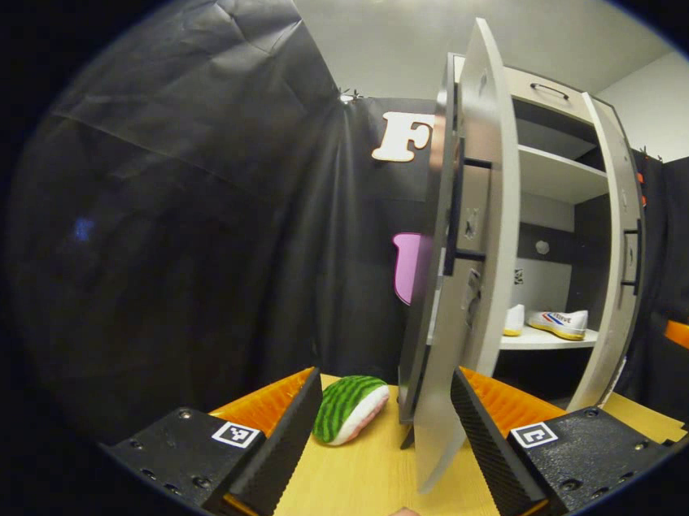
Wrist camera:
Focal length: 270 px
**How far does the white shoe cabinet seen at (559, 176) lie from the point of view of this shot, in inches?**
17.4in

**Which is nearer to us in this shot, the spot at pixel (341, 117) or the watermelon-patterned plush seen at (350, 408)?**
the watermelon-patterned plush seen at (350, 408)

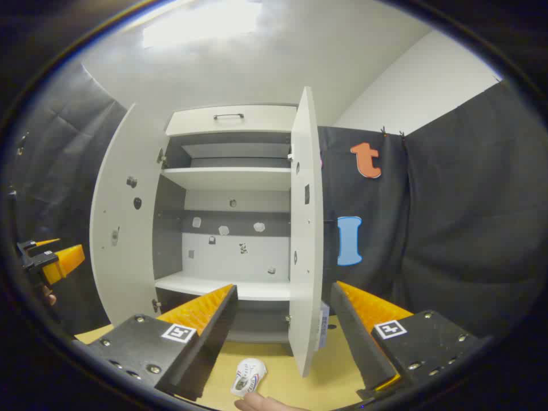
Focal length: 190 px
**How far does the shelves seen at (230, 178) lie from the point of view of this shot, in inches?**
26.3in

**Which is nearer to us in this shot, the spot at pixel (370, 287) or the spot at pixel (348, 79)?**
the spot at pixel (370, 287)

